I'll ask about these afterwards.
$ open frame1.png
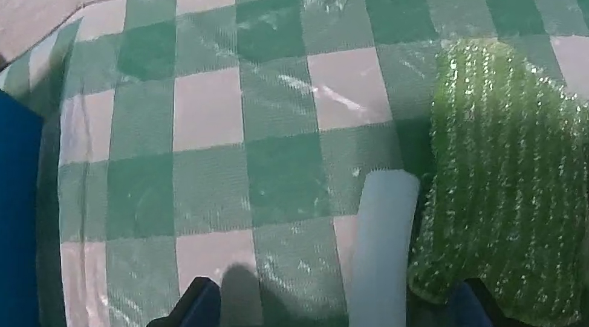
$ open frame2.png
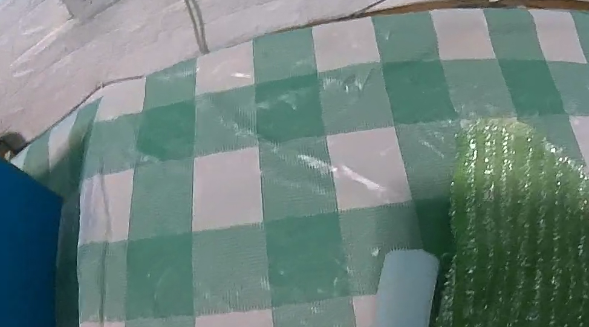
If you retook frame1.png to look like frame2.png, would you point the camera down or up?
Up
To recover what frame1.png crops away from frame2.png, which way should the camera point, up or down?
Up
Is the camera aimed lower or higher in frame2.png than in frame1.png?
Higher
